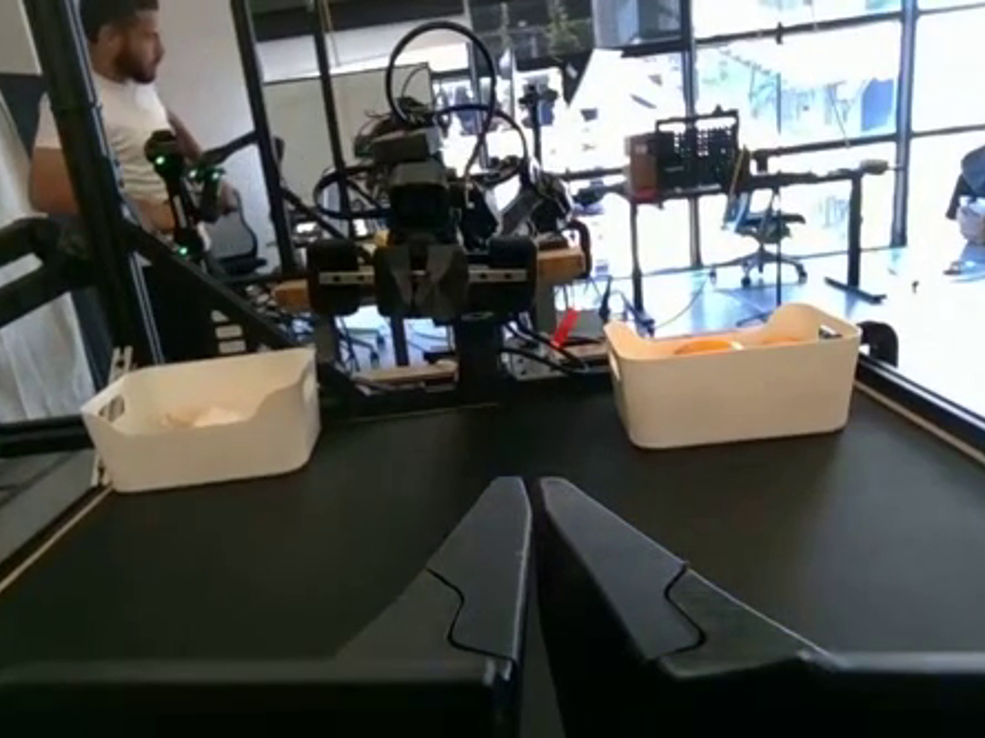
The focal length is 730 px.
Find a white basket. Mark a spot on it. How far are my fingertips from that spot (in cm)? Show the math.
Where the fingertips would meet: at (549, 523), depth ~ 10.9 cm
White basket: at (176, 388), depth ~ 73.3 cm
Forward = object depth - fingertip depth = 73.3 - 10.9 = 62.4 cm
Right of the fingertips ~ -31.7 cm
Down from the fingertips ~ -3.0 cm
Straight-line distance = sqrt(forward**2 + right**2 + down**2) = sqrt(62.4**2 + (-31.7)**2 + (-3.0)**2) = 70.1 cm
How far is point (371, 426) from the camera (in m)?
0.75
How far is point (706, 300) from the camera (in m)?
3.65
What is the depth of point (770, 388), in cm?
58.1
